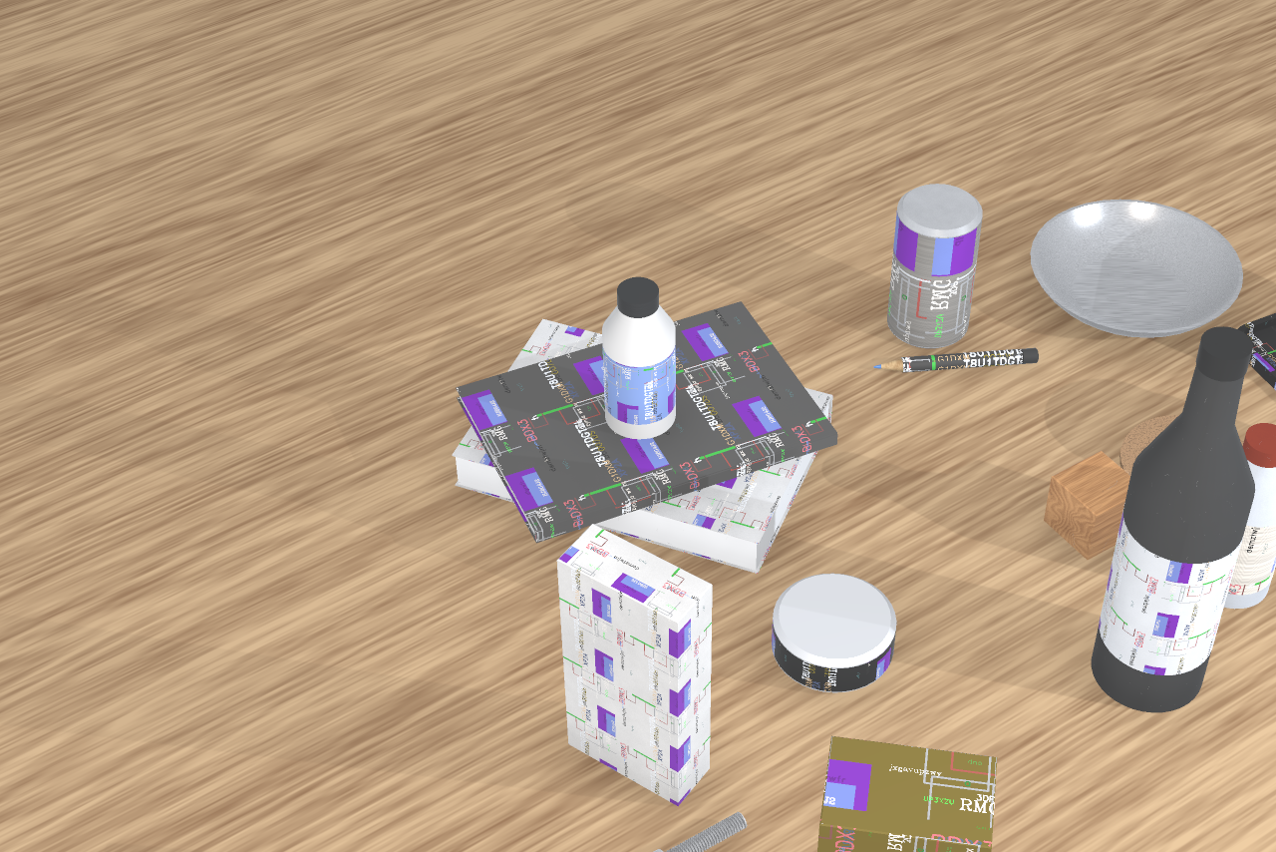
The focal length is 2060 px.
In this image, the depth of the bottle located at (x=639, y=362) is roughly 1.48 m.
By my estimate, the marker located at (x=962, y=360) is 1.64 m from the camera.
The range from the camera to the box located at (x=636, y=662) is 1.27 m.
From the lens, the spot at (x=850, y=850) is about 1.14 m away.
The z-distance from the camera to the can located at (x=833, y=633) is 1.40 m.
Measured from the camera, the spot at (x=1081, y=792) is 1.35 m away.
The depth of the spot at (x=11, y=750) is 1.39 m.
Seen from the camera, the spot at (x=1066, y=280) lies at a depth of 1.71 m.
